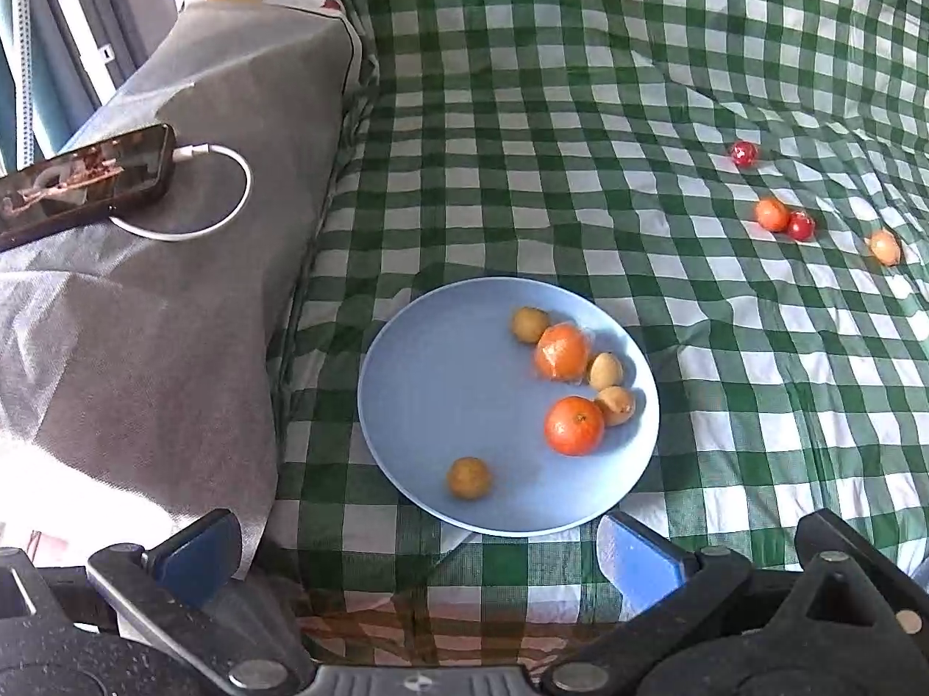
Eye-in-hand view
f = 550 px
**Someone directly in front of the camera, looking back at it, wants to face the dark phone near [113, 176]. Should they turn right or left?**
Right.

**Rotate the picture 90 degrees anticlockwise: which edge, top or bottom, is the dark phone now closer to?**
Bottom.

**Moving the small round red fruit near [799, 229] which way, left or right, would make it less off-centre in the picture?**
Left.

